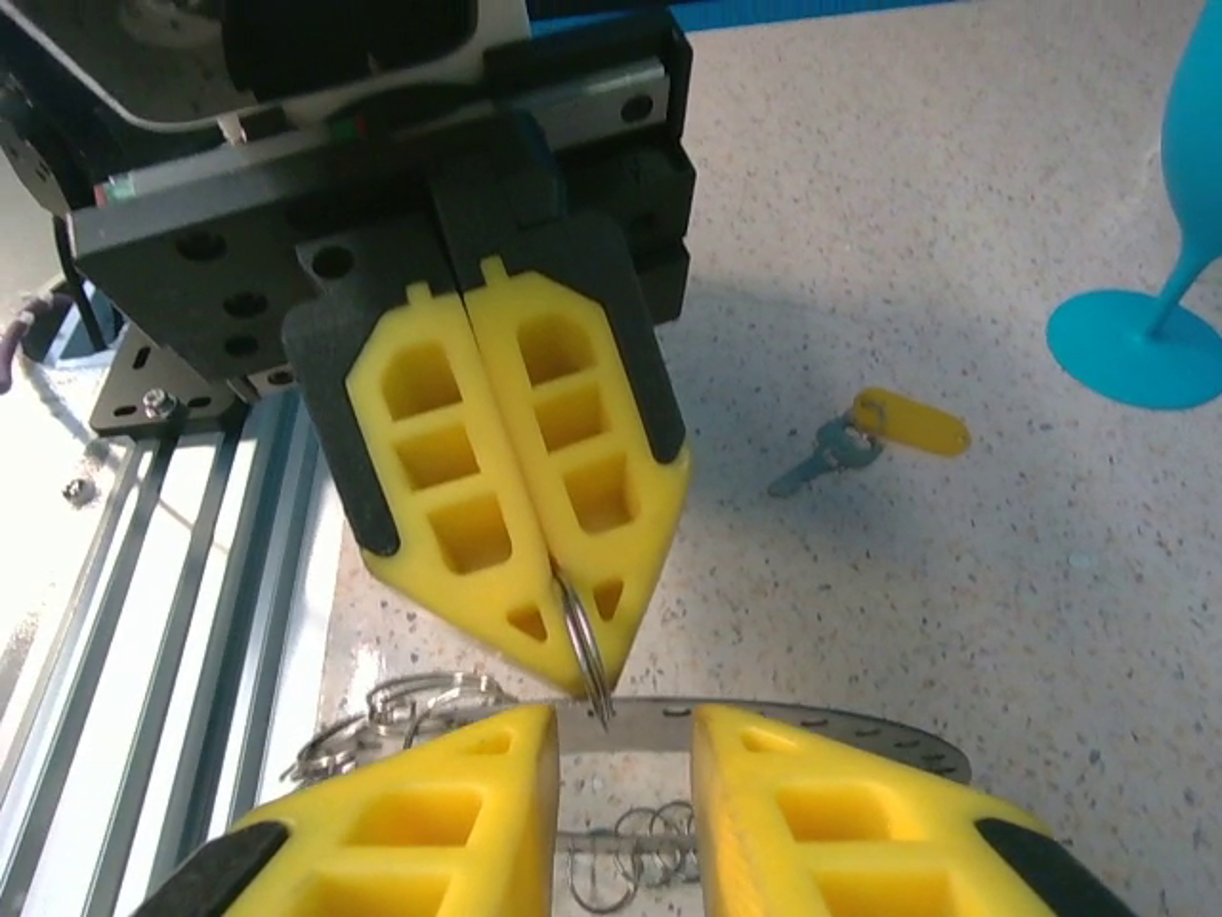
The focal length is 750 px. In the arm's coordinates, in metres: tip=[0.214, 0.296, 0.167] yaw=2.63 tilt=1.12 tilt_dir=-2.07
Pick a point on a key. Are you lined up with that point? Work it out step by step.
Key: at (879, 430)
Going straight down, the gripper lands at: (648, 911)
Offset right in the image: about 0.102 m
Offset up in the image: about 0.173 m
Image right, in the arm's axes = (cos(yaw), sin(yaw)) = (cos(2.63), sin(2.63)) = (-0.872, 0.490)
Image up, in the arm's axes = (-sin(yaw), cos(yaw)) = (-0.490, -0.872)
Move = offset right * image right + offset up * image up = 0.102 * (-0.872, 0.490) + 0.173 * (-0.490, -0.872) = (-0.174, -0.101) m
Goal = tip + move = (0.214, 0.296) + (-0.174, -0.101) = (0.040, 0.195) m
Distance to move = sqrt((-0.174)^2 + (-0.101)^2) = 0.201 m
Lined up (within 0.02 m)? 0.201 >= 0.02, so no
